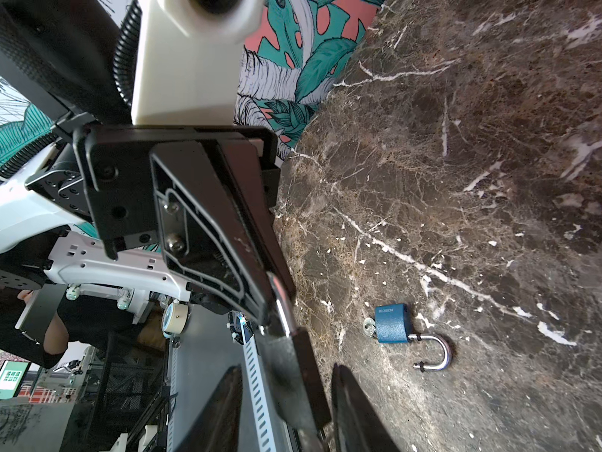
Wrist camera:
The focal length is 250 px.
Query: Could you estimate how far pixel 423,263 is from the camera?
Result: ~293 mm
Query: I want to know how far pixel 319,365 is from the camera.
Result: ~347 mm
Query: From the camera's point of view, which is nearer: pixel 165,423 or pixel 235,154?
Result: Pixel 235,154
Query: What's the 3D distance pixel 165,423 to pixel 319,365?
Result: ~570 mm
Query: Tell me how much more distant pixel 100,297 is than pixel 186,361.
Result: ~453 mm
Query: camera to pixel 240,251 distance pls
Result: ~90 mm
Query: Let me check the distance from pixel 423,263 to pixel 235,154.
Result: ~252 mm
